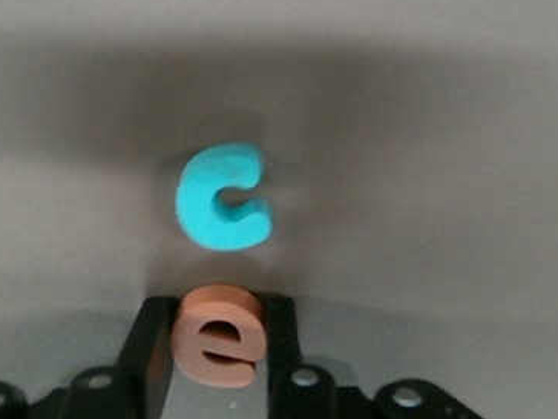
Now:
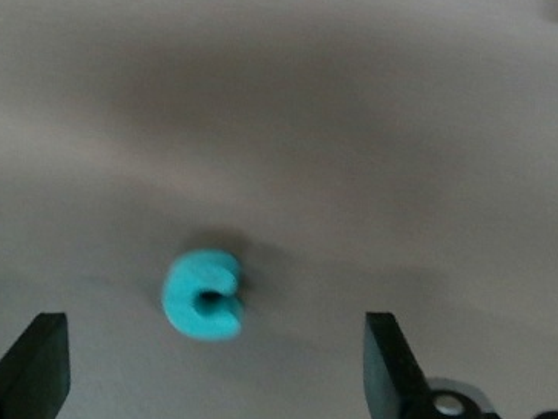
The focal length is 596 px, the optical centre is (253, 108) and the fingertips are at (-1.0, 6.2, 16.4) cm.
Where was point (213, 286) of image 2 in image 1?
[234, 181]
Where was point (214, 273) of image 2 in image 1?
[233, 165]
